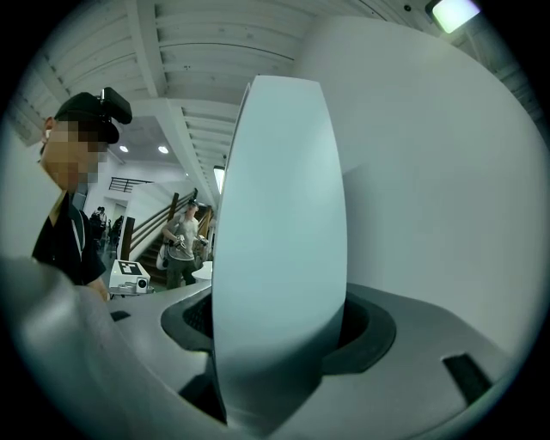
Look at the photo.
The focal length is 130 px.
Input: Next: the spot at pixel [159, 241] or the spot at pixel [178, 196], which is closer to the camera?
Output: the spot at pixel [159, 241]
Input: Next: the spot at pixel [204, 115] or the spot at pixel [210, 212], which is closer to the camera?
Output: the spot at pixel [204, 115]
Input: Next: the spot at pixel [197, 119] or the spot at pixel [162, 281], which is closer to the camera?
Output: the spot at pixel [197, 119]
